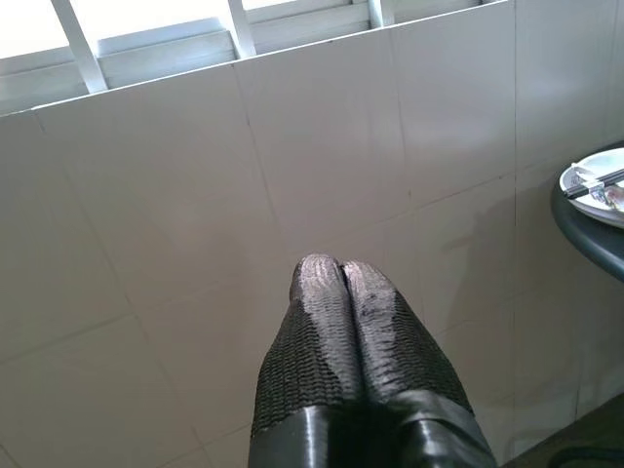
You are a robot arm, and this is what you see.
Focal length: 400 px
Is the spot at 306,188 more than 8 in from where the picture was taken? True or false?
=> True
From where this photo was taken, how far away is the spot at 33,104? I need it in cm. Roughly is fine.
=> 40
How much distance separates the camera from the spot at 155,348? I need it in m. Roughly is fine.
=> 0.46
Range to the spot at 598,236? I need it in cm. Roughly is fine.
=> 41
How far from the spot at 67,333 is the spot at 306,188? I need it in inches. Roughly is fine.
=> 12
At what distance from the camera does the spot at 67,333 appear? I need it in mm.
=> 417
